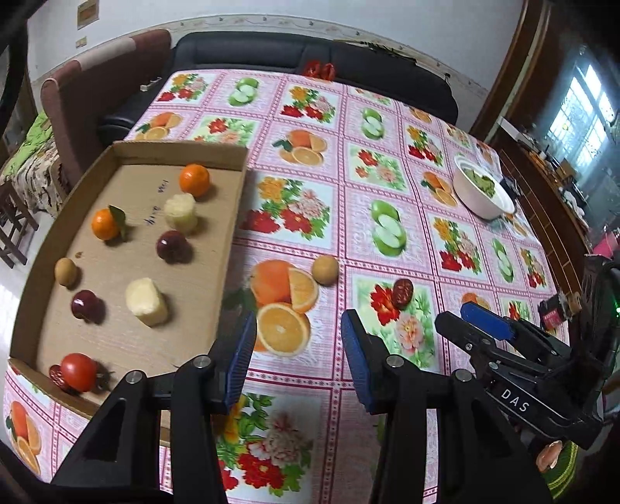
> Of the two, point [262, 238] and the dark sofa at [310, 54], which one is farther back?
the dark sofa at [310, 54]
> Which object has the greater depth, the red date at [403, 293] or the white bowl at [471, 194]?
the white bowl
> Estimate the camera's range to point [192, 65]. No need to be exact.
99 cm
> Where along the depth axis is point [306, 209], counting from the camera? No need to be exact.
27 cm
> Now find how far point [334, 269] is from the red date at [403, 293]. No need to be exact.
7 cm
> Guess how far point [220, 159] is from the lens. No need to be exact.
27 cm
